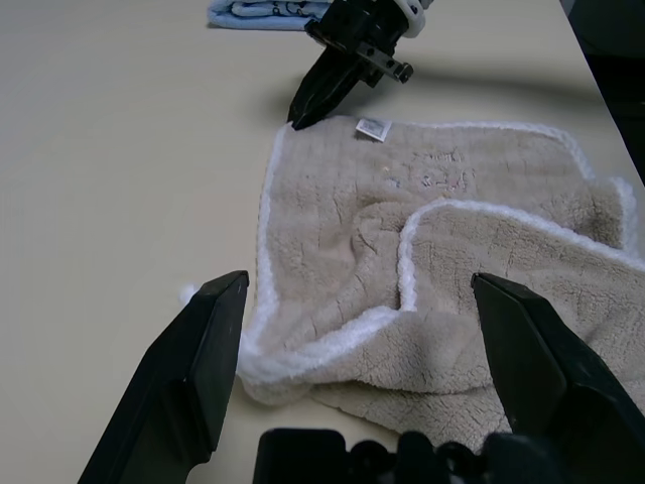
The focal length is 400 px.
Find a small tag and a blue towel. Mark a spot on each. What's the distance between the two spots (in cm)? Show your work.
Small tag: at (375, 128), depth ≈ 33.7 cm
Blue towel: at (252, 15), depth ≈ 48.4 cm
Gap across the image ≈ 22.6 cm
Depth gap = 48.4 - 33.7 = 14.7 cm
Total distance = √(gap across the image² + depth gap²) = √(22.6² + 14.7²) = 27.0 cm
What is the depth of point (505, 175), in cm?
30.4
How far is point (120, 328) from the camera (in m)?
0.22
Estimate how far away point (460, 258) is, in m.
0.25
